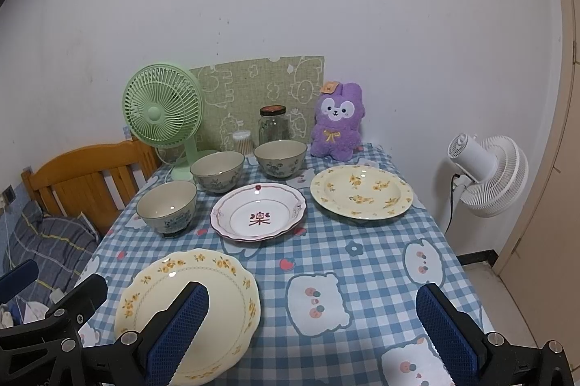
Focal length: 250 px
(1) Pulling a string tight with the green fan at <163, 97> as the anchor and the purple plush toy as the far end, which way does it stretch in the image, right or left?
Solution: Right.
(2) To crop this photo so the purple plush toy stays in but the white fan at <495, 167> is cut off, which side should I trim from, right or left?
Solution: Right.
(3) Which way should the wrist camera pan, right or left, to bring the white fan at <495, 167> to the middle of the image?
Solution: Right.
(4) In a depth map coloured red for near and blue for far, would the green fan at <163, 97> be redder than the purple plush toy?
Solution: Yes.
